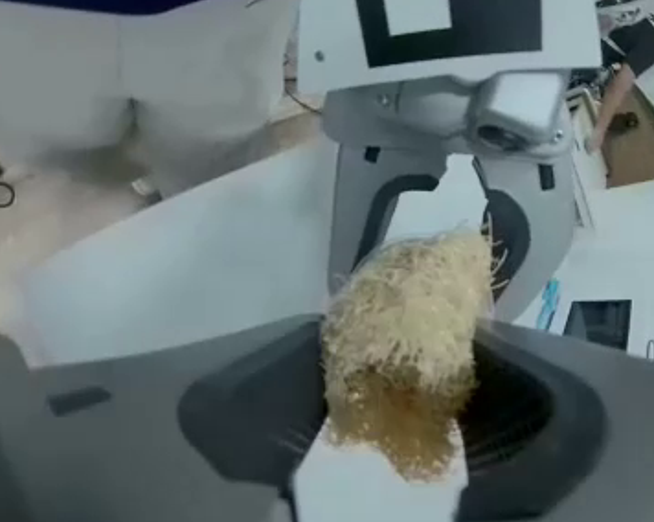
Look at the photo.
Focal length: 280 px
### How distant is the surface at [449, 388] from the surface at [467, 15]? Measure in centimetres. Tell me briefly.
They're about 11.9 centimeters apart.

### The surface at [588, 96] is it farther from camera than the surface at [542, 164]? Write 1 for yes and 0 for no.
1

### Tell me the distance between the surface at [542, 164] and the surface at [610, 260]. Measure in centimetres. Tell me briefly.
Straight line: 167.8 centimeters.

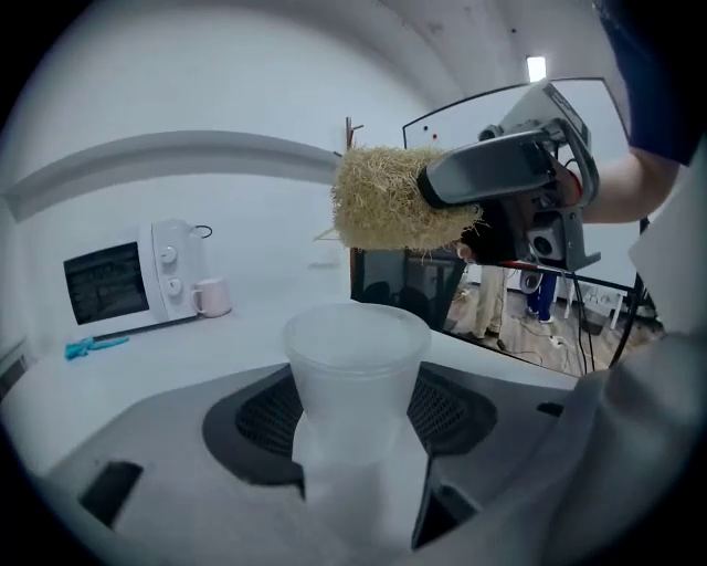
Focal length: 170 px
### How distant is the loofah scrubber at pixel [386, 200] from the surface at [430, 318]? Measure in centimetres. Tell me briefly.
They're about 56.2 centimeters apart.

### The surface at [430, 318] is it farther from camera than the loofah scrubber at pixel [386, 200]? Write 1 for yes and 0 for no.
1

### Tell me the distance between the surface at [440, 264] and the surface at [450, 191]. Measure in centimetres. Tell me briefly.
Straight line: 53.3 centimeters.

